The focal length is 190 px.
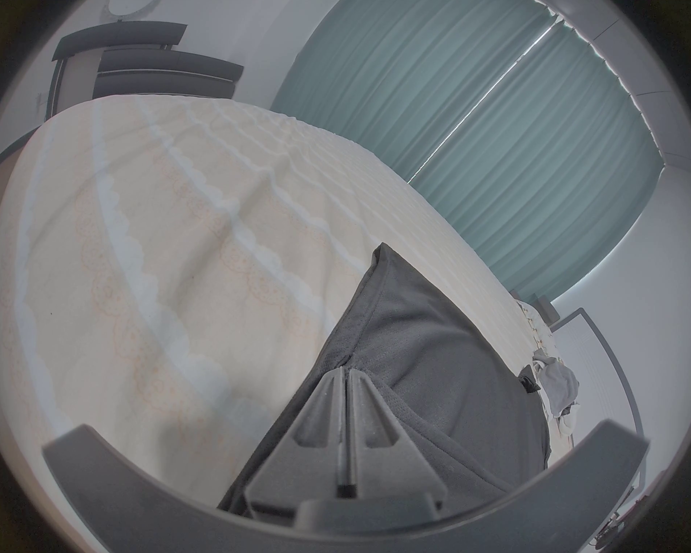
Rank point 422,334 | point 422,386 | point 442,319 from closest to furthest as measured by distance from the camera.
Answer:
point 422,386
point 422,334
point 442,319

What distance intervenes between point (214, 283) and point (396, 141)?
169.0 cm

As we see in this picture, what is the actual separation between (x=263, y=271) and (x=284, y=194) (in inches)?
4.39

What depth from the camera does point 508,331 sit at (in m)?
0.439

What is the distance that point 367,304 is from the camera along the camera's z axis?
0.474ft

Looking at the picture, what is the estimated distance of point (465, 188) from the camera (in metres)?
1.236

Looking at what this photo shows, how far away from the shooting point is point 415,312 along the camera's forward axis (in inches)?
6.86

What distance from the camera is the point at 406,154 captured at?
1.314 meters

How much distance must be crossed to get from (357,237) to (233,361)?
18.2cm

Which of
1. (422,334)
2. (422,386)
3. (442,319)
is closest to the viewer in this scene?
(422,386)

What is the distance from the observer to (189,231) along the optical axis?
98mm

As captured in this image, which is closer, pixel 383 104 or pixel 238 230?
pixel 238 230

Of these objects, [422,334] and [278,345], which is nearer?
[278,345]

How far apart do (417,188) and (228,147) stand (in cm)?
150.8

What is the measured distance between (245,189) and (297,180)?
94mm

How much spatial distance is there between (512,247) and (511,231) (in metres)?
0.136

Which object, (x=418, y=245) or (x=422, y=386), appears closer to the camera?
(x=422, y=386)

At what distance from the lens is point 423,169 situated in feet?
4.296

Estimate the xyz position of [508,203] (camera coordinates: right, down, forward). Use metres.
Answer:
(1.262, -0.567, 1.127)

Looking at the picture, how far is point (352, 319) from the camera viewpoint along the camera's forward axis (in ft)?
0.436

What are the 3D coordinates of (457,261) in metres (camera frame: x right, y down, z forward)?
(0.322, -0.042, 0.498)

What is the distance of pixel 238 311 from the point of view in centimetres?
9.4

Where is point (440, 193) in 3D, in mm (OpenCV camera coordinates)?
(749, -660, 1334)
